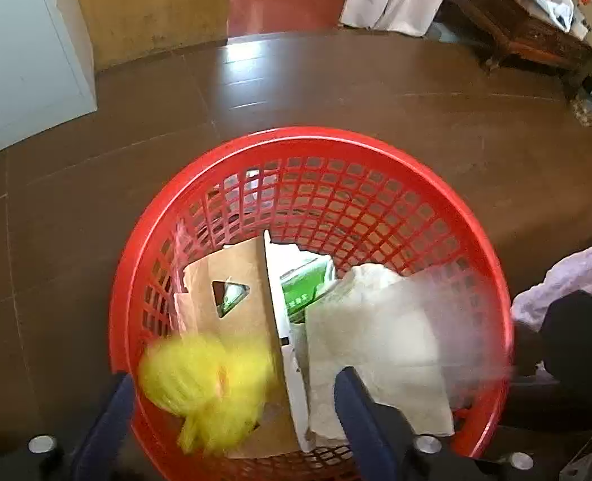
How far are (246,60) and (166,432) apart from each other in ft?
3.954

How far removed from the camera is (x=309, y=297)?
21.1cm

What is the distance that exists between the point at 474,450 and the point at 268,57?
1.257 metres

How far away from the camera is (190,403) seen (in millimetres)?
134

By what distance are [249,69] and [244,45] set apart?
0.584 feet

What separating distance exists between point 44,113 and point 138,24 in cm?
50.3

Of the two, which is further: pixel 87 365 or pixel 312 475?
pixel 87 365

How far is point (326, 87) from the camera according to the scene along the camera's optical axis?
3.560ft

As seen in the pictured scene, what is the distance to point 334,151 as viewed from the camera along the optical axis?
0.191 m

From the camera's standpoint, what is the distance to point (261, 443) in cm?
16.9

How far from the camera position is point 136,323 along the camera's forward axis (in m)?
0.142

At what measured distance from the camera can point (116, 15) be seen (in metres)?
0.889

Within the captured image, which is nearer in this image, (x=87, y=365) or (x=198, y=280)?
(x=198, y=280)

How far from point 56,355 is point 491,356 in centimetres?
73.3

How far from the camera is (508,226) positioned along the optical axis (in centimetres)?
97.8

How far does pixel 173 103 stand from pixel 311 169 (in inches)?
33.96

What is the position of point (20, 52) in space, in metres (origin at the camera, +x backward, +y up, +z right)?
(-0.525, 0.469, -0.591)

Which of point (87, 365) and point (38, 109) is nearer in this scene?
point (87, 365)

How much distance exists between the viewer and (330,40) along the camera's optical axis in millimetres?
1280

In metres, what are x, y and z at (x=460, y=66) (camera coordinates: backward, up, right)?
(-1.350, 0.819, 0.790)

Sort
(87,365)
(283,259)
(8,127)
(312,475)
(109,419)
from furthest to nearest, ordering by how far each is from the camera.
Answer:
(8,127) → (87,365) → (283,259) → (312,475) → (109,419)

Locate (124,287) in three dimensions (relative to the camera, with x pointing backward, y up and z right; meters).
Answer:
(-0.140, -0.020, -0.076)

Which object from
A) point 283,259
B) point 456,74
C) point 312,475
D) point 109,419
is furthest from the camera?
point 456,74
